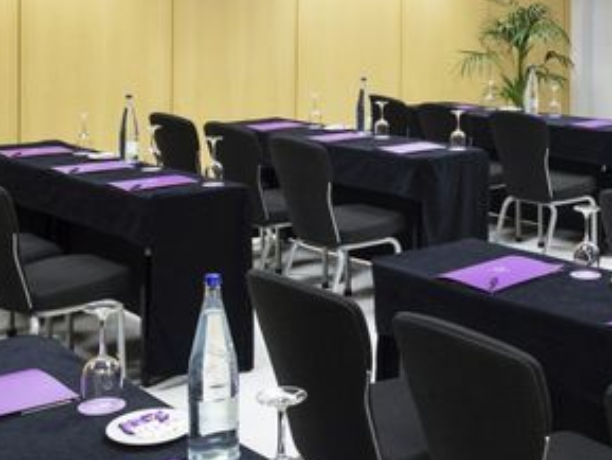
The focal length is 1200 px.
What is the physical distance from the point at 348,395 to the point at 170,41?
733 centimetres

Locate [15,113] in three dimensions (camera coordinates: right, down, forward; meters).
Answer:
(-2.09, -0.84, 9.16)

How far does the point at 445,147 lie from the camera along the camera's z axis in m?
6.87

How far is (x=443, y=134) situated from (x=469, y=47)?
3.48m

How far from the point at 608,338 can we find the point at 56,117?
7002 millimetres

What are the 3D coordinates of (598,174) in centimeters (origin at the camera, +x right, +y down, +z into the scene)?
(196, -37, 793)

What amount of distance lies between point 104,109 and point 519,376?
7.66 metres

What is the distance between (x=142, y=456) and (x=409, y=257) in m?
1.75

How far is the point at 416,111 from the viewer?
881cm

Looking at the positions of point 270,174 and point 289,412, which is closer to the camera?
point 289,412

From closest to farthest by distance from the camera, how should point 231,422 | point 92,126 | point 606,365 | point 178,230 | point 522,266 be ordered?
point 231,422 < point 606,365 < point 522,266 < point 178,230 < point 92,126

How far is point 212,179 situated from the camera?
5706 millimetres

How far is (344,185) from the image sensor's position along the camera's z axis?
7.24 meters

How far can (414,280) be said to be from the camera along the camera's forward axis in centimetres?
357

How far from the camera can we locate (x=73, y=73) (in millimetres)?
9369

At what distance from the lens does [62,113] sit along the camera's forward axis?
30.8ft

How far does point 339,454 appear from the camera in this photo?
2973mm

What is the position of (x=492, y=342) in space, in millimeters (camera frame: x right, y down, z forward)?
(362, 219, 2312)

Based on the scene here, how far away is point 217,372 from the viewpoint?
6.86 feet

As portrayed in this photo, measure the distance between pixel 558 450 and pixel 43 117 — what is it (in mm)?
6940

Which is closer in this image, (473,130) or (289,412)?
(289,412)

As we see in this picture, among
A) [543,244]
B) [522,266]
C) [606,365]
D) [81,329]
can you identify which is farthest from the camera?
[543,244]

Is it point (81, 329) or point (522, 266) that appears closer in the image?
point (522, 266)
